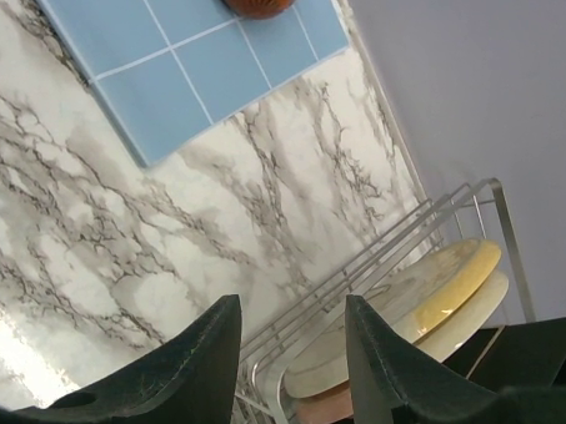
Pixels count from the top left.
**Question:** What's the straight distance from the spot at pixel x=168, y=338 over to the spot at pixel x=161, y=177?
1: 5.9 centimetres
2: 19.0 centimetres
3: 12.9 centimetres
4: 8.7 centimetres
**Answer:** 3

**Question:** Any idea how far the spot at pixel x=457, y=35 is from the spot at pixel x=554, y=260?
1: 30.0 centimetres
2: 16.0 centimetres
**Answer:** 1

**Question:** Give the depth of the spot at pixel x=161, y=177 relative to the camera.
1: 40.2 centimetres
2: 57.8 centimetres
**Answer:** 1

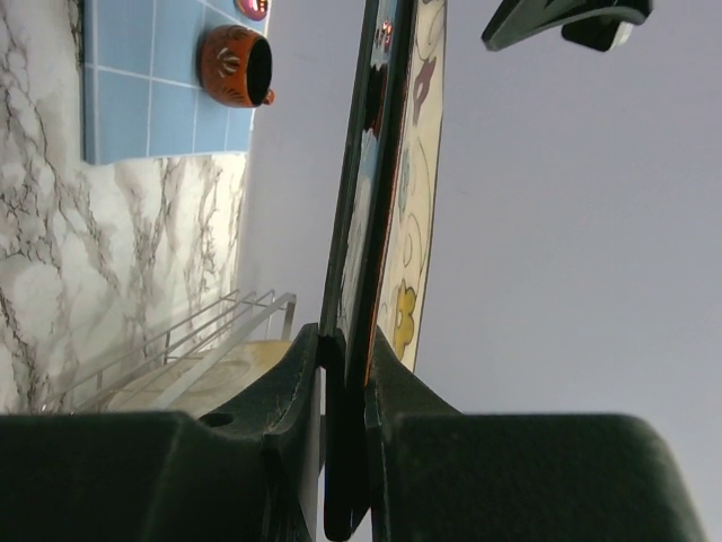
**Question:** What's the straight distance from the spot at pixel x=689, y=466 over to the spot at pixel x=606, y=379?
1: 10.7 centimetres
2: 19.9 centimetres
**Answer:** 2

**Question:** Any idea how far the spot at pixel x=8, y=235 is from the spot at pixel x=693, y=330?
1: 127.1 centimetres
2: 78.6 centimetres
3: 205.8 centimetres
**Answer:** 2

**Question:** Give the depth of the spot at pixel x=597, y=385 relative to the camera.
1: 174.0 centimetres
2: 41.8 centimetres
3: 67.3 centimetres
4: 108.2 centimetres
**Answer:** 3

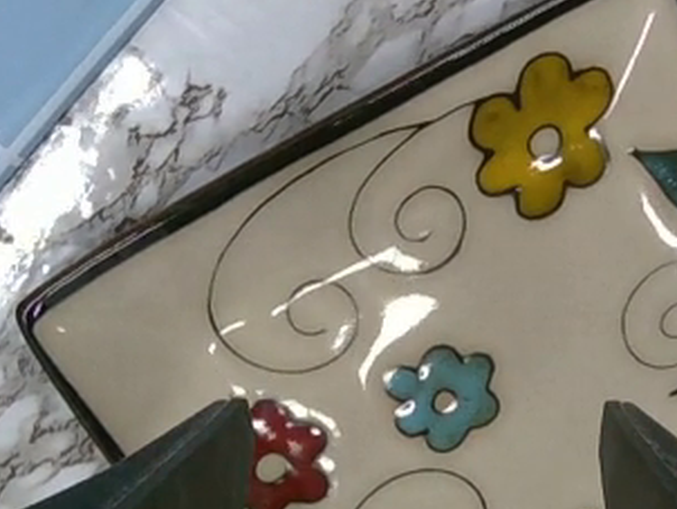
**Question:** What's the straight distance from the spot at pixel x=79, y=382 over to the spot at pixel x=660, y=39?
1: 111.1 centimetres
2: 61.8 centimetres
3: 19.1 centimetres
4: 34.4 centimetres
**Answer:** 3

**Question:** Any idea how far the spot at pixel x=406, y=16 is from the spot at pixel x=348, y=236?
1: 12.9 centimetres
2: 6.7 centimetres
3: 3.4 centimetres
**Answer:** 2

**Question:** Give the depth of the spot at pixel x=348, y=236 relative to the camera.
1: 25.6 centimetres
2: 6.2 centimetres
3: 12.6 centimetres
4: 52.1 centimetres
**Answer:** 1

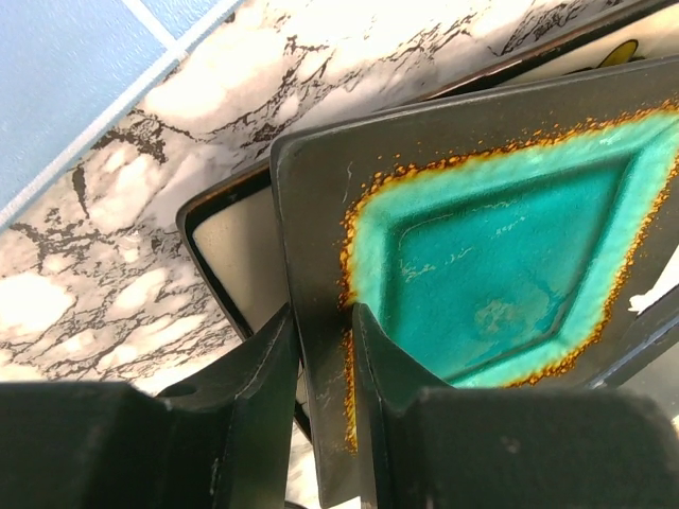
**Question:** What's the straight distance from the spot at pixel x=401, y=110 over to the spot at pixel x=207, y=198?
1: 5.7 centimetres
2: 2.7 centimetres
**Answer:** 1

**Question:** Any idea how far the spot at pixel x=608, y=156 is from the spot at pixel x=107, y=141?
1: 7.9 centimetres
2: 36.8 centimetres
3: 17.0 centimetres
**Answer:** 3

**Question:** Give the depth of the spot at pixel x=212, y=167 relative to the camera.
1: 8.7 centimetres
2: 18.4 centimetres
3: 26.7 centimetres
4: 12.6 centimetres
**Answer:** 4

